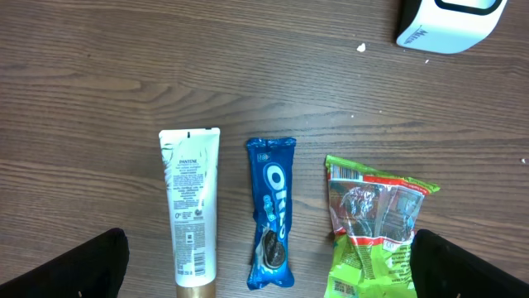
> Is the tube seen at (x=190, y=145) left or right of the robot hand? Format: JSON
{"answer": "left"}
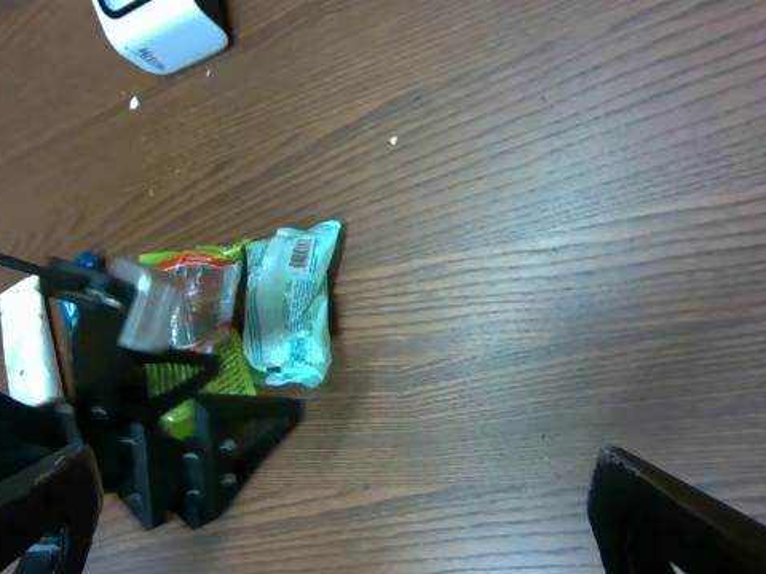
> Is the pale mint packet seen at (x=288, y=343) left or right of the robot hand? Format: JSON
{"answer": "left"}
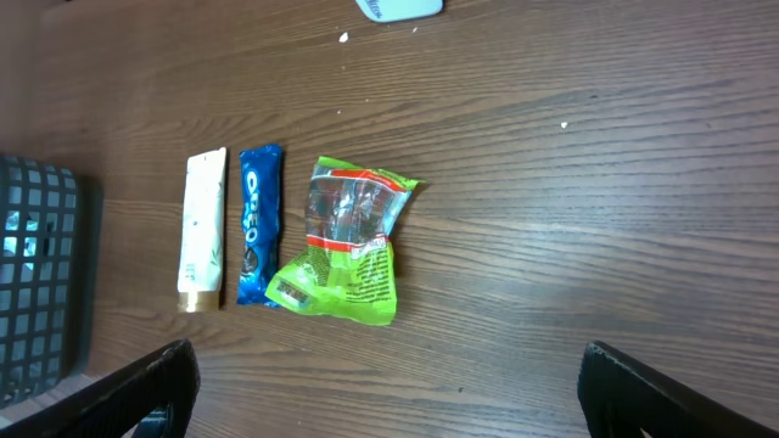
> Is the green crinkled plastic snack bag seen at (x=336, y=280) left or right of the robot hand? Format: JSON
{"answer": "left"}
